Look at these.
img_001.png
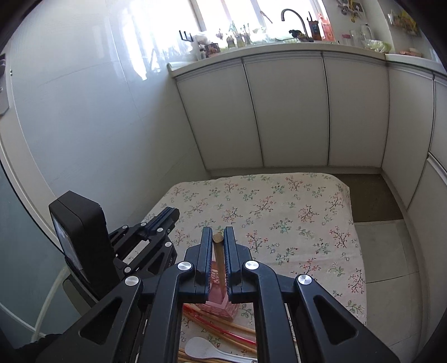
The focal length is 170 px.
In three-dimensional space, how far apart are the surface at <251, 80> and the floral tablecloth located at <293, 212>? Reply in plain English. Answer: Estimated: 68.0 centimetres.
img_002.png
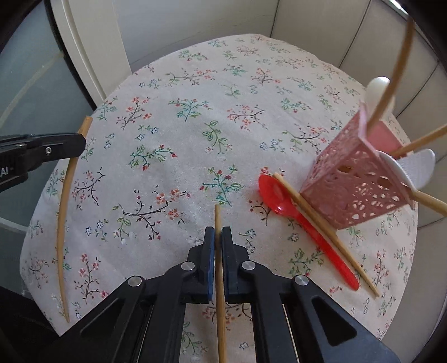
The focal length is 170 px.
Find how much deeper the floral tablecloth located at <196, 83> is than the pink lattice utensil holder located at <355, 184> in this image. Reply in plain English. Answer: Roughly 12.1 centimetres.
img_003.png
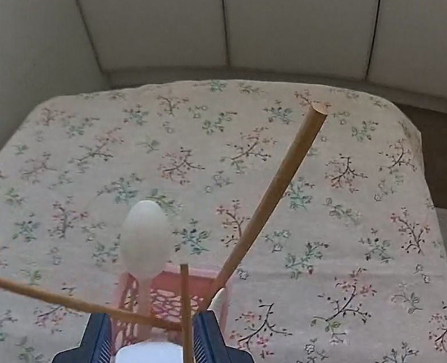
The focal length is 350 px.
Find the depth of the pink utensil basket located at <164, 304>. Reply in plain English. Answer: Around 24.8 centimetres.
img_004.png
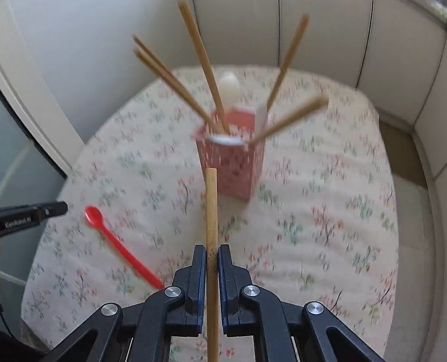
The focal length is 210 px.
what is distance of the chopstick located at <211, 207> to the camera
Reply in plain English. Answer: The camera is 13.4 centimetres from the chopstick located at <211, 207>.
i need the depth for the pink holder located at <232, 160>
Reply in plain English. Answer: It's 23.2 centimetres away.
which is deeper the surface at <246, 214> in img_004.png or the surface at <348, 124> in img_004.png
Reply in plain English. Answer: I'd go with the surface at <348, 124> in img_004.png.
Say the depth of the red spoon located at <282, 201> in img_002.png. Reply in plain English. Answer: Roughly 16.3 centimetres.
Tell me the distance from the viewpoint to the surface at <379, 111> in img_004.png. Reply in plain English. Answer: Around 81.5 centimetres.
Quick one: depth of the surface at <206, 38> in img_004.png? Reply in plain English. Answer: About 88.4 centimetres from the camera.
